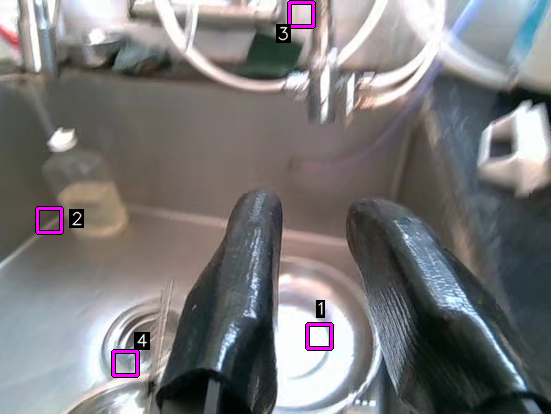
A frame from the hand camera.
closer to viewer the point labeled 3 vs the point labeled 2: The point labeled 3
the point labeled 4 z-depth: 36.2 centimetres
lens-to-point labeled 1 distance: 37.3 centimetres
